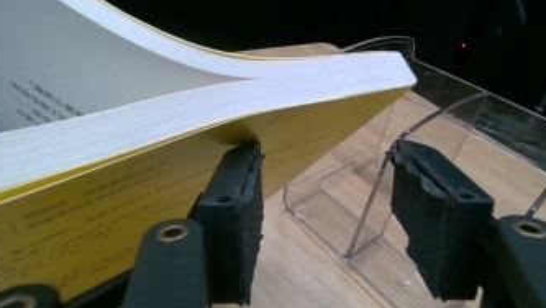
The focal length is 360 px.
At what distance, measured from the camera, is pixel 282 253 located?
29.2cm

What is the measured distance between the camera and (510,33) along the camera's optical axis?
4.501 ft

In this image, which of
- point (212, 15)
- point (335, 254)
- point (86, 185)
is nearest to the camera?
point (86, 185)

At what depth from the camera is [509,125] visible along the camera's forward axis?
0.949 feet

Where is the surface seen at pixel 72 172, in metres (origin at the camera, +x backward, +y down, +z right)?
(-0.090, 0.004, -0.048)

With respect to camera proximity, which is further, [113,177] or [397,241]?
[397,241]

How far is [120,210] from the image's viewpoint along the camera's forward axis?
4.69 inches

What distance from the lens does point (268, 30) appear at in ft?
4.550

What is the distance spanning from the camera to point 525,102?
1.597 meters

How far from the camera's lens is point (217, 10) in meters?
1.212

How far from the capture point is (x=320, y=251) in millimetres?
297

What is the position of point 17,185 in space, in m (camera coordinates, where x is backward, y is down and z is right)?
(-0.086, 0.007, -0.059)

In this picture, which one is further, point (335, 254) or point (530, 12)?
point (530, 12)

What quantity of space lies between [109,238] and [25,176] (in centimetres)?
4.9

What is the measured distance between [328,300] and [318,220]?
7.7 centimetres

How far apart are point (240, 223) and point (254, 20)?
53.33 inches

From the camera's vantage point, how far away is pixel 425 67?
337 mm

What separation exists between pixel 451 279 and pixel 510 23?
1657 millimetres

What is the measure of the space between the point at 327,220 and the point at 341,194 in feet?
0.139

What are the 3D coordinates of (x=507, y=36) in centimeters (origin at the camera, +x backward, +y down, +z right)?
(-137.6, -48.2, 96.3)

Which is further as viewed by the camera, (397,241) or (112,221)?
(397,241)

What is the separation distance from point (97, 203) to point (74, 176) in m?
0.020

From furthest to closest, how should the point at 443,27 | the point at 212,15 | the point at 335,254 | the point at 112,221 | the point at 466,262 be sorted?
the point at 443,27 → the point at 212,15 → the point at 335,254 → the point at 112,221 → the point at 466,262
